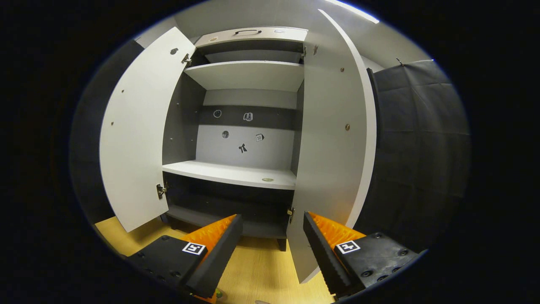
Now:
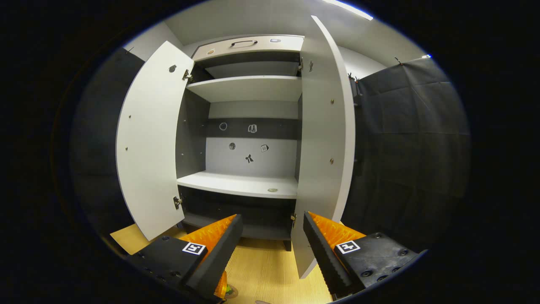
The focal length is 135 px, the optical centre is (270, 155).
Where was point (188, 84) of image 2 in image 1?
[186, 68]
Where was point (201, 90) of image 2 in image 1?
[199, 75]
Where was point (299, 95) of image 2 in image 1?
[300, 84]
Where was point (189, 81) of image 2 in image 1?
[187, 65]
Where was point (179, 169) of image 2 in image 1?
[166, 155]
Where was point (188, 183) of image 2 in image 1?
[175, 170]
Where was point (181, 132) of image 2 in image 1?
[173, 115]
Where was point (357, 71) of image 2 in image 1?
hidden
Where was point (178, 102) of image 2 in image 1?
[174, 83]
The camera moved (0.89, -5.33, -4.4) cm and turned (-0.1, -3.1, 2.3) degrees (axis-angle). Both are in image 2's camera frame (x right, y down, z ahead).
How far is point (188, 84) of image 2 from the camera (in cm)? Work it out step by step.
In image 1: (186, 68)
Lens distortion: too large to triangulate
Depth by eye ≈ 42.2 cm
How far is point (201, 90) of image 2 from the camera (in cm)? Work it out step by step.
In image 1: (199, 75)
Lens distortion: too large to triangulate
Depth by eye ≈ 48.5 cm
